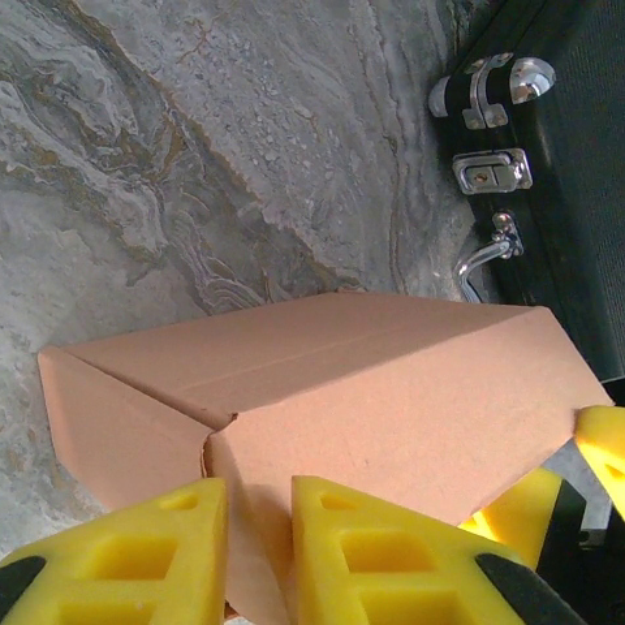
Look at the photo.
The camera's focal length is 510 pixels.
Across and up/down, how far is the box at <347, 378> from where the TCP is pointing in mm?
right by 21 millimetres and up by 6 millimetres
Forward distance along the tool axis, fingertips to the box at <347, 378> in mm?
approx. 34 millimetres
